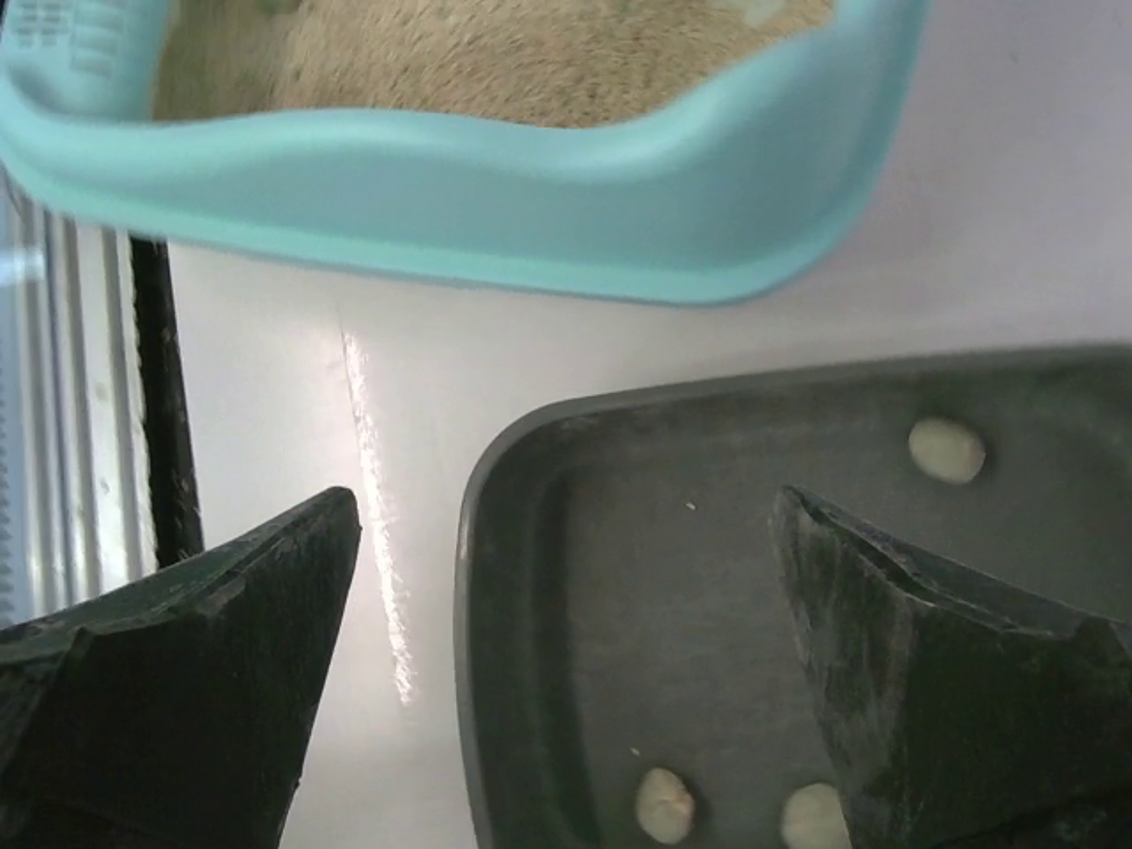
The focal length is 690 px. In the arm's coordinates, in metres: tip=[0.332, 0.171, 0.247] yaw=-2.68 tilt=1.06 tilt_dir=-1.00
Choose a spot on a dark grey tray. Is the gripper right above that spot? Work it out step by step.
Dark grey tray: pixel (627, 641)
Going straight down, the gripper lands at: (643, 518)
Offset right in the picture ≈ -0.011 m
Offset up in the picture ≈ -0.064 m
Picture right, in the arm's axes = (cos(yaw), sin(yaw)) = (cos(-2.68), sin(-2.68)) = (-0.895, -0.445)
Picture up, in the arm's axes = (-sin(yaw), cos(yaw)) = (0.445, -0.895)
Move = offset right × picture right + offset up × picture up = -0.011 × (-0.895, -0.445) + (-0.064) × (0.445, -0.895) = (-0.019, 0.062) m
Target = tip + move = (0.332, 0.171) + (-0.019, 0.062) = (0.313, 0.233) m
Distance to move = √((-0.019)² + 0.062²) = 0.065 m
Lined up (within 0.02 m)? 0.065 ≥ 0.02, so no
